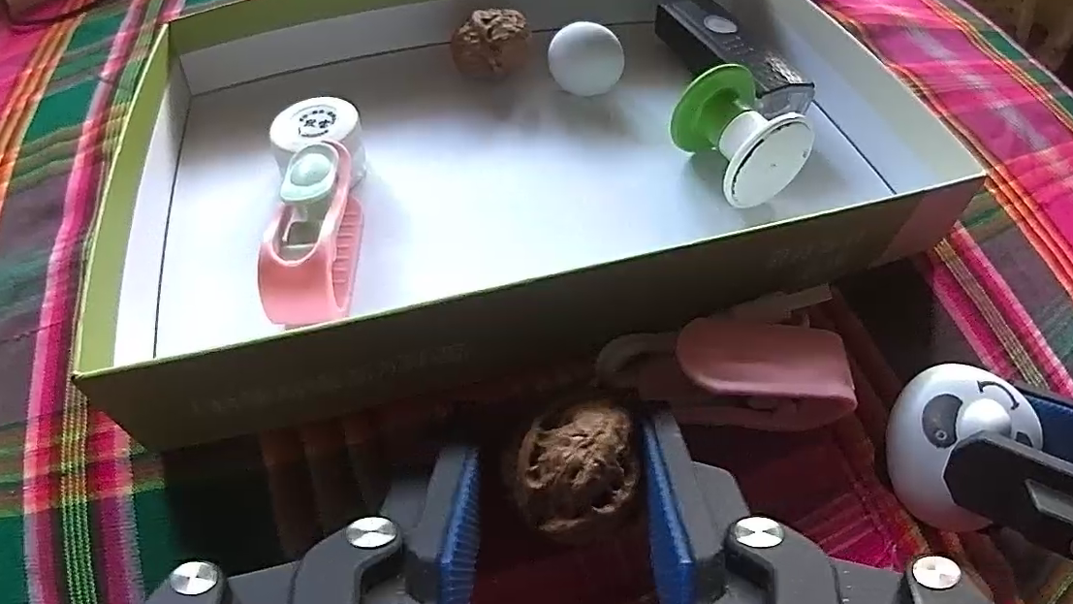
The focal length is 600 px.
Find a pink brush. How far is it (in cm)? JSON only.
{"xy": [311, 248], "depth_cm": 12.6}
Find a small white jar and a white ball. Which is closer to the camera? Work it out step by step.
Small white jar: at (318, 127), depth ≈ 15.6 cm
White ball: at (584, 59), depth ≈ 19.0 cm
Depths: 15.6 < 19.0
Closer to the camera: small white jar
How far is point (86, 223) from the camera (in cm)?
15.5
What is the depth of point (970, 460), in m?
0.10
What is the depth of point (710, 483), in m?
0.09
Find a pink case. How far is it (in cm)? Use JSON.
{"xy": [767, 369], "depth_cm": 11.8}
